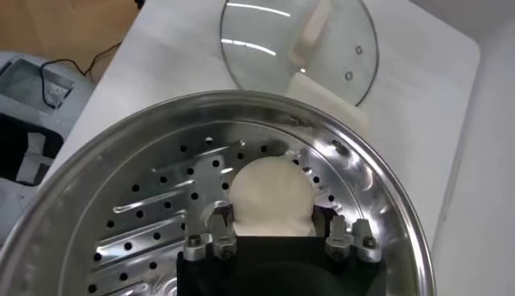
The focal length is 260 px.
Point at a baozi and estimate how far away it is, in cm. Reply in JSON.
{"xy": [270, 195], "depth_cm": 23.8}
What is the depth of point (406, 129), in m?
0.471
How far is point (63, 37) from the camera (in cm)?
107.4
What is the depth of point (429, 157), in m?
0.473
